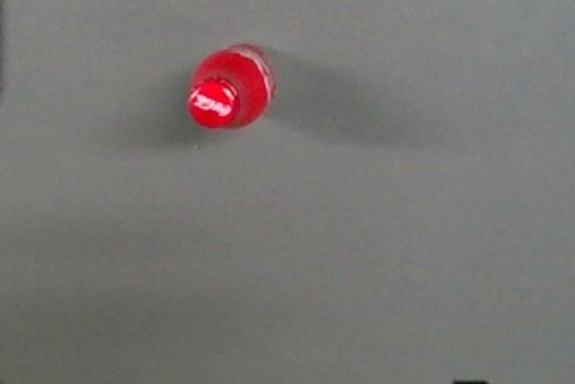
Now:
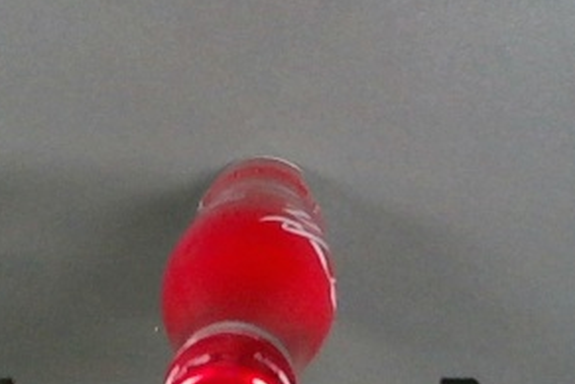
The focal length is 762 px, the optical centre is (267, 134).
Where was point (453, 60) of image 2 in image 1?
out of view
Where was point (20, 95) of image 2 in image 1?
[108, 23]
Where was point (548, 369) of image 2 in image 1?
[416, 148]
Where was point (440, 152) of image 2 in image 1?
[339, 31]
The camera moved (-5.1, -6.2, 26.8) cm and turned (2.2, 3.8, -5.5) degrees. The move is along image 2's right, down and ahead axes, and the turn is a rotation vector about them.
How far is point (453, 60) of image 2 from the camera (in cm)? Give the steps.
Same point in image 1: out of view, so can't triangulate
Depth by eye ~ 32.2 cm
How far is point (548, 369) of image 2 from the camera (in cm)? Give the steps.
Same point in image 1: (416, 148)
Lens distortion: small
Without the rotation = (416, 148) rotated by (-2.2, -3.8, 5.5) degrees = (361, 189)
Shift in x = 361 - 548 = -187 px
Pixels from centre = 361 - 267 = 94 px
Depth = (focal length * move right - pixels from centre * move ahead) / shift = (762 * (-5.1) - 94 * 26.8) / (-187) = (-3886.2 - 2519.2) / (-187) = -6405.4 / (-187) = 34.3 cm
